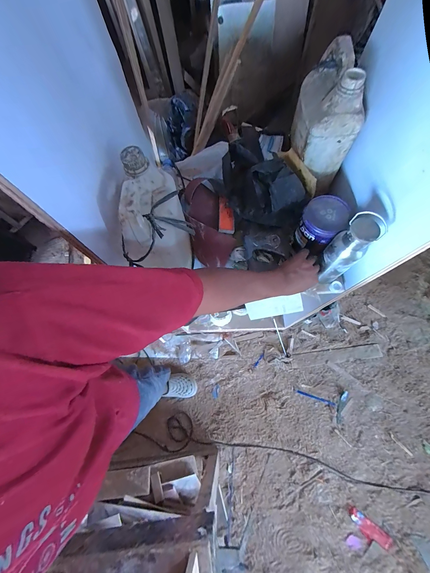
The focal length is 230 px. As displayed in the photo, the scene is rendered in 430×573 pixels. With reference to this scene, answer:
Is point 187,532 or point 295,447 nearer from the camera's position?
point 187,532

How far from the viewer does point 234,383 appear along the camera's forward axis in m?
1.339

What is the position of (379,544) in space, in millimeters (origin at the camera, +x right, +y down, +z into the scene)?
(766, 1200, 1077)

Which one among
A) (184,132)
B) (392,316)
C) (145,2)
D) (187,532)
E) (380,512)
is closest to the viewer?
(187,532)

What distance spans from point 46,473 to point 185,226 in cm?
39.9

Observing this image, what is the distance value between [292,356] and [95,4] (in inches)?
57.46

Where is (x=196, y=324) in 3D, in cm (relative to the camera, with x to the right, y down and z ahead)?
(-10.9, 21.9, 134.1)

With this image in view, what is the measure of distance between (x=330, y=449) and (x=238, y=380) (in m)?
0.570

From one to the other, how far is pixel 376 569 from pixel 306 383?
808mm

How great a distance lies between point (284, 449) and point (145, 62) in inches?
112.71

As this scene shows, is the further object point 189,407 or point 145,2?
point 145,2

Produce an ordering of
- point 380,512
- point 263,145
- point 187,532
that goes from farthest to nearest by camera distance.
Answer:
point 380,512, point 263,145, point 187,532

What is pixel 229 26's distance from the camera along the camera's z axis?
1.540 metres

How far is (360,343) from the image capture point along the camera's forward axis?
136.4 centimetres

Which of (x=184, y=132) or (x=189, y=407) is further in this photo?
(x=189, y=407)

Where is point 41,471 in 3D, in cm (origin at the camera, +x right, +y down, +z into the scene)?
(-14.8, 15.8, 19.8)

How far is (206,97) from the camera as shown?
70.1 centimetres

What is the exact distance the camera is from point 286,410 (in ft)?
4.166

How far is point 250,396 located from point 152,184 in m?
1.229

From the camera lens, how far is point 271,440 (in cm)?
122.9

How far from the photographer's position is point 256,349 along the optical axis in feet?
4.544

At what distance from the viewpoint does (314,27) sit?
1119 millimetres

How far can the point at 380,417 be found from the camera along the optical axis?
1243 millimetres
